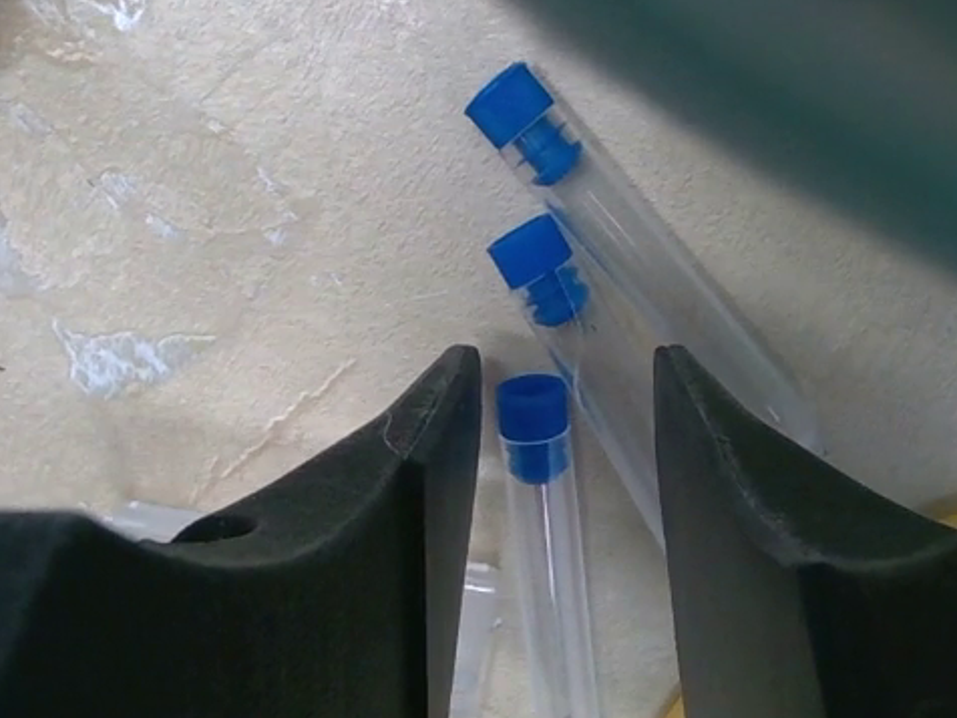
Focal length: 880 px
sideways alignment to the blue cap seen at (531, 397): left 0.2 inches
